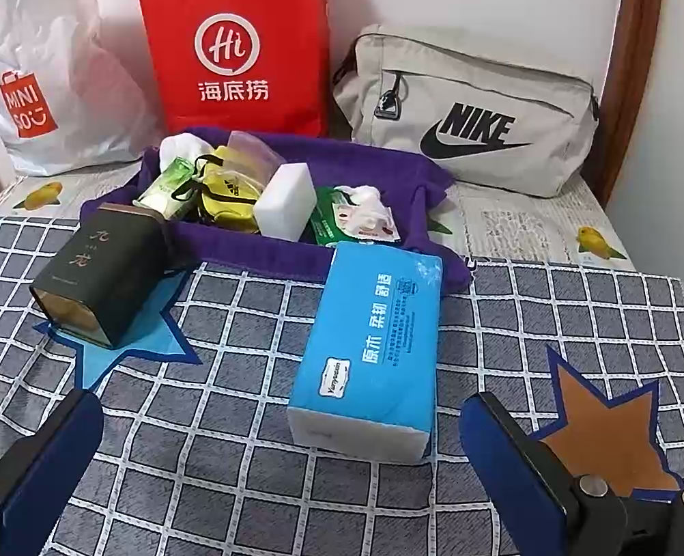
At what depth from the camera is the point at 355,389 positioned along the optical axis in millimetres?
247

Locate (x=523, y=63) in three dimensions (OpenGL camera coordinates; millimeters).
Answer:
(242, 268, -453)

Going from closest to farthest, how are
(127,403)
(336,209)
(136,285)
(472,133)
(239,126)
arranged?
(127,403) → (136,285) → (336,209) → (472,133) → (239,126)

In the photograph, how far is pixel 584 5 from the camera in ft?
1.60

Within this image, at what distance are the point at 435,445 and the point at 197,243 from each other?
276 mm

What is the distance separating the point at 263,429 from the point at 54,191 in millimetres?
463

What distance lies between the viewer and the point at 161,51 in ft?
1.51

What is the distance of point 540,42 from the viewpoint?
54.5 cm

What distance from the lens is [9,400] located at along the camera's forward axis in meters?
0.26

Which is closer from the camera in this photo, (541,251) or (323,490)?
(323,490)

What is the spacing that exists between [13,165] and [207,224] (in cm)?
42.9

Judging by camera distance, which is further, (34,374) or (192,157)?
(192,157)

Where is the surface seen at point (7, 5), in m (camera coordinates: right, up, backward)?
(-0.385, 0.333, -0.301)

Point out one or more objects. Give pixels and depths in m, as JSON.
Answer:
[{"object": "purple tray", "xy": [246, 245], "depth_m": 0.375}, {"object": "dark tin", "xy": [103, 272], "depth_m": 0.299}, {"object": "blue tissue pack", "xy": [369, 348], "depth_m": 0.267}]

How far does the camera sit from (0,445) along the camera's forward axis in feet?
0.74

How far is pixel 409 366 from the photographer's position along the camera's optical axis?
0.26m

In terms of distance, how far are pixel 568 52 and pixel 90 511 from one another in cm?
83.3

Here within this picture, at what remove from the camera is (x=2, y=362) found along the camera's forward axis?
0.28 meters
